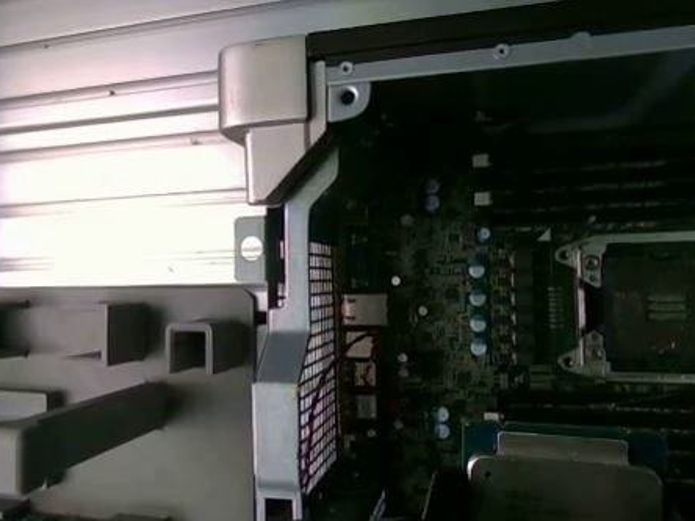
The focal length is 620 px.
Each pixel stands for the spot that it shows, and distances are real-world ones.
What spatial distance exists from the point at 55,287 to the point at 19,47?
16.1 centimetres

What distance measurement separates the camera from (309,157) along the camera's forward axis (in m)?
0.199

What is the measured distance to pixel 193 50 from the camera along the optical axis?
0.360m

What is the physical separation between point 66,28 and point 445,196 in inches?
10.45

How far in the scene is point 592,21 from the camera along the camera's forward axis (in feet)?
0.564

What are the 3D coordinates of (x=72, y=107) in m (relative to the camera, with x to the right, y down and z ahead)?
(-0.173, -0.097, 0.378)

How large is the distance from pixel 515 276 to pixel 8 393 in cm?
30.2

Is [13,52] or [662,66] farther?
[13,52]

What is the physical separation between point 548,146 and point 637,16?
12.6cm

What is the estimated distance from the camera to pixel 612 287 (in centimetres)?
28.9

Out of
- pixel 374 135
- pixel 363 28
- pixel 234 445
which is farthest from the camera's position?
pixel 234 445

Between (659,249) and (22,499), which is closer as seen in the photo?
(659,249)

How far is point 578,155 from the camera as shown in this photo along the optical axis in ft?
0.958

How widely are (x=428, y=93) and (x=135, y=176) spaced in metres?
0.221

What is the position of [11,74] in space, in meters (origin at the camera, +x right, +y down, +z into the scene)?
(-0.221, -0.123, 0.390)

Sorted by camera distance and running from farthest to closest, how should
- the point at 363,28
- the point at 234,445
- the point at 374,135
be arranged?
1. the point at 234,445
2. the point at 374,135
3. the point at 363,28

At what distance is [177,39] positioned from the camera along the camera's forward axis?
1.190 ft

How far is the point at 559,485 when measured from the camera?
12.1 cm

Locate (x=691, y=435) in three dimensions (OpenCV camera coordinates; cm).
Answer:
(15.1, 7.8, 28.3)

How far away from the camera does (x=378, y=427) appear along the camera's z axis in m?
0.305

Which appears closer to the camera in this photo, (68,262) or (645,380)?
(645,380)

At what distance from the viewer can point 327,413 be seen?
259 mm

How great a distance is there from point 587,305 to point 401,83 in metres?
0.156
